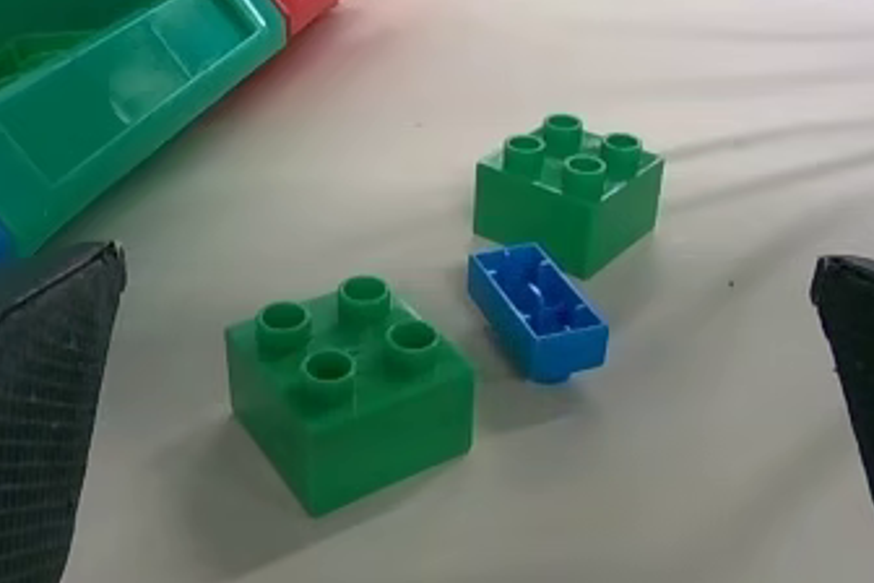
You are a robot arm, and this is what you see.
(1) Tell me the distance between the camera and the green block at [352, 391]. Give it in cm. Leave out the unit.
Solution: 16.4
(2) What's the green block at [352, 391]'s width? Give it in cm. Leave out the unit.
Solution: 3.9
